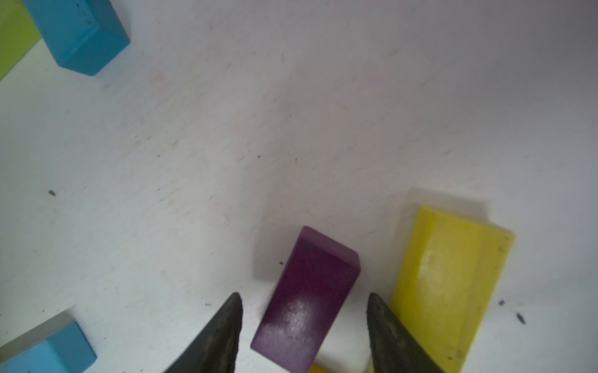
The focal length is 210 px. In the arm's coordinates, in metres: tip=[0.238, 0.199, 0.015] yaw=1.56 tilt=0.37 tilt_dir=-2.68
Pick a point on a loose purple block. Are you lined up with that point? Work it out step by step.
Loose purple block: at (310, 277)
Going straight down, the gripper lands at: (301, 304)
Error right in the picture ≈ 0.005 m
Error up in the picture ≈ 0.015 m
Picture right, in the arm's axes = (cos(yaw), sin(yaw)) = (cos(1.56), sin(1.56)) = (0.011, 1.000)
Picture up, in the arm's axes = (-sin(yaw), cos(yaw)) = (-1.000, 0.011)
Move = error right · picture right + error up · picture up = 0.005 · (0.011, 1.000) + 0.015 · (-1.000, 0.011) = (-0.015, 0.005) m
Target = tip + move = (0.238, 0.199) + (-0.015, 0.005) = (0.223, 0.204) m
Length of the move = √((-0.015)² + 0.005²) = 0.016 m
Lined up (within 0.02 m)? 0.016 < 0.02, so yes
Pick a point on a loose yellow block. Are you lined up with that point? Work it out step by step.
Loose yellow block: at (453, 284)
Going straight down, the gripper lands at: (301, 304)
Error right in the picture ≈ 0.059 m
Error up in the picture ≈ 0.018 m
Picture right, in the arm's axes = (cos(yaw), sin(yaw)) = (cos(1.56), sin(1.56)) = (0.011, 1.000)
Picture up, in the arm's axes = (-sin(yaw), cos(yaw)) = (-1.000, 0.011)
Move = error right · picture right + error up · picture up = 0.059 · (0.011, 1.000) + 0.018 · (-1.000, 0.011) = (-0.017, 0.059) m
Target = tip + move = (0.238, 0.199) + (-0.017, 0.059) = (0.221, 0.258) m
Length of the move = √((-0.017)² + 0.059²) = 0.061 m
Lined up (within 0.02 m)? 0.061 ≥ 0.02, so no
